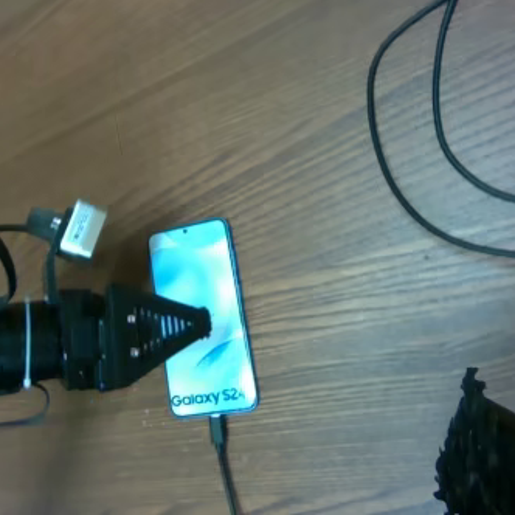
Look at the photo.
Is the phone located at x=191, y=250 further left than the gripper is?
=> yes
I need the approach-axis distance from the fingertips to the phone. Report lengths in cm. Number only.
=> 32.0
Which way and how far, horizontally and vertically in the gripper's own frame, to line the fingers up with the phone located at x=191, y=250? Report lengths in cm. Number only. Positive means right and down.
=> -1.8, 12.4
